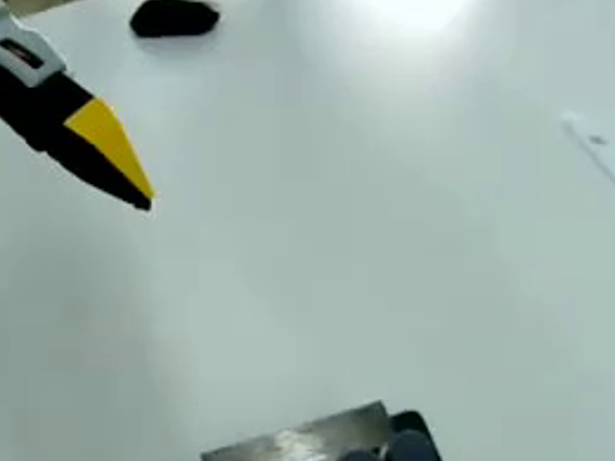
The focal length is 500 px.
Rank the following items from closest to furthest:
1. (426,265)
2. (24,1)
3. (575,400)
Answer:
(575,400) < (426,265) < (24,1)

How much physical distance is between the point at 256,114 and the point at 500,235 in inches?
8.28

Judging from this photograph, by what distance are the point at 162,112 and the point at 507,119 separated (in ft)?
0.996

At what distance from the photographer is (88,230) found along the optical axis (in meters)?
0.313

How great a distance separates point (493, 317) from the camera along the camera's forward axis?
0.286 meters

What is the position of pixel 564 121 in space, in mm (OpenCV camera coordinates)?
(252, -118, 446)

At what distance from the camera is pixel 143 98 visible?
0.419 metres

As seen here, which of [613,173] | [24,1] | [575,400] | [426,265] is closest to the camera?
[575,400]

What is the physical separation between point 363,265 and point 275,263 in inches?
2.09

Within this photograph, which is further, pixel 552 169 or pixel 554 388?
pixel 552 169

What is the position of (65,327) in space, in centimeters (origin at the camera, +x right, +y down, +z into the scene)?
(-14.0, 5.2, 26.3)

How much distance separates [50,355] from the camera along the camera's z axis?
0.821ft

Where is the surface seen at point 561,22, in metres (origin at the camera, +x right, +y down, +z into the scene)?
(0.381, -0.331, 0.646)

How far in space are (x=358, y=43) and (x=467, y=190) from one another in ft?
0.744

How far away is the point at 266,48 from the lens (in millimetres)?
485

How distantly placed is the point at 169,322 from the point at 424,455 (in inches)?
6.39

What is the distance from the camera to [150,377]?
0.246 metres

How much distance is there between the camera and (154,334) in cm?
26.4

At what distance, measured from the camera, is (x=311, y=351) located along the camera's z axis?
264mm

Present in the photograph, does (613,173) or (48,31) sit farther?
(48,31)

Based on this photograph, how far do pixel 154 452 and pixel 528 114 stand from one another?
429 mm

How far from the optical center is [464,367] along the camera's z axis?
26.3 centimetres
